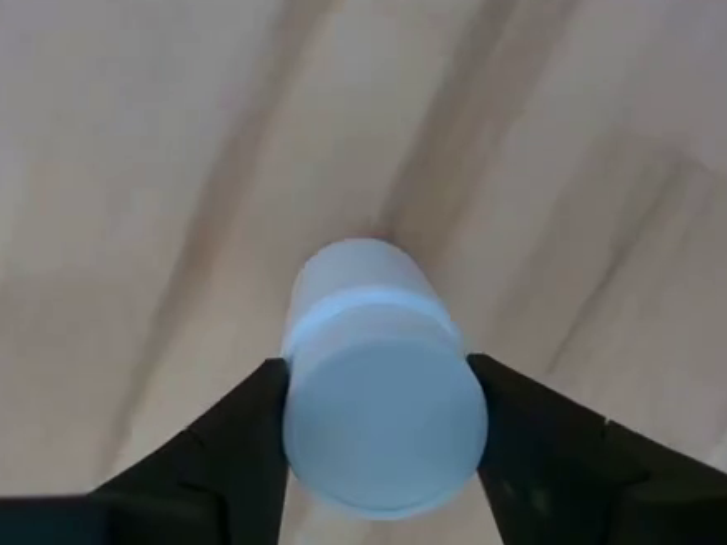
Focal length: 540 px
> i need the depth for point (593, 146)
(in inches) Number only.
6.2
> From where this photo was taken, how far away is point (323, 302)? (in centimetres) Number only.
10.4
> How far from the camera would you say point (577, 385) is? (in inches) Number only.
7.0
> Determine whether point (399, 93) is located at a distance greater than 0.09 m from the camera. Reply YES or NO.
YES
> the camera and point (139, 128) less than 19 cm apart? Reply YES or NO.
YES
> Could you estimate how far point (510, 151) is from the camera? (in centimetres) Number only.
15.5
